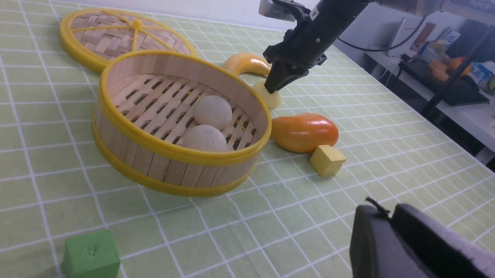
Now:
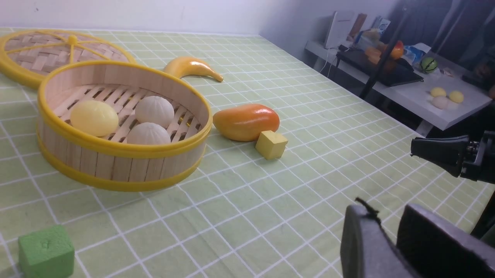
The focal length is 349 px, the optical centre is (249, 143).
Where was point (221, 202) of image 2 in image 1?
[270, 220]
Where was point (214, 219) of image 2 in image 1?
[262, 239]
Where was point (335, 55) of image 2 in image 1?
[397, 64]
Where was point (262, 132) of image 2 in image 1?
[319, 146]
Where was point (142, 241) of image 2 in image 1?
[187, 255]
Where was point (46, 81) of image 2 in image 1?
[109, 67]
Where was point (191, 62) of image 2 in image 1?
[251, 59]
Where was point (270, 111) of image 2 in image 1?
[330, 124]
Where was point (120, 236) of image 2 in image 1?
[165, 246]
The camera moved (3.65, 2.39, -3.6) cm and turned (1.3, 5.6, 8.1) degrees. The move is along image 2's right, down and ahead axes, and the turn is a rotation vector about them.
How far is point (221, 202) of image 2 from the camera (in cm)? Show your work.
In image 1: (270, 220)
Lens distortion: small
Without the rotation = (270, 220) rotated by (-1.3, -5.6, -8.1) degrees = (247, 227)
Parallax in x = 247 - 221 = 26 px
Pixels from centre = 247 - 249 = -2 px
Depth = (focal length * move right - pixels from centre * move ahead) / parallax = (349 * 3.65 - (-2) * (-3.6)) / 26 = (1273.85 - 7.2) / 26 = 1266.65 / 26 = 48.7 cm
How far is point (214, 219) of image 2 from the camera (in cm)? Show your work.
In image 1: (262, 239)
Lens distortion: small
Without the rotation = (262, 239) rotated by (-1.3, -5.6, -8.1) degrees = (242, 247)
Parallax in x = 242 - 214 = 28 px
Pixels from centre = 242 - 249 = -7 px
Depth = (focal length * move right - pixels from centre * move ahead) / parallax = (349 * 3.65 - (-7) * (-3.6)) / 28 = (1273.85 - 25.2) / 28 = 1248.65 / 28 = 44.6 cm
